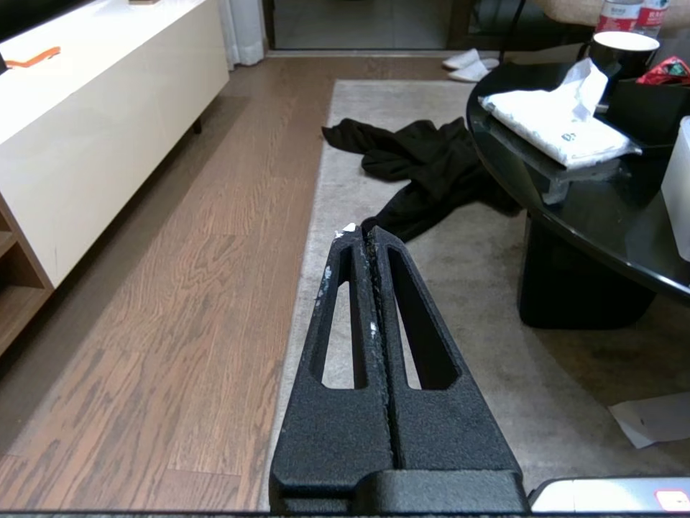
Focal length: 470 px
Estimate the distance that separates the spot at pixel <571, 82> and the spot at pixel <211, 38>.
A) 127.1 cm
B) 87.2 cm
A
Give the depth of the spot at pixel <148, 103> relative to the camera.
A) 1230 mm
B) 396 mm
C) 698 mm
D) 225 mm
A
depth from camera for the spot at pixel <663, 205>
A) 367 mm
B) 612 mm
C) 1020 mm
B
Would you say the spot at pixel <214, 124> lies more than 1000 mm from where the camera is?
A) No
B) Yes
B
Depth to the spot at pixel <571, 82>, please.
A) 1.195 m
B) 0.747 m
B
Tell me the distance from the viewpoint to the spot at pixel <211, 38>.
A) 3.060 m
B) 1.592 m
B
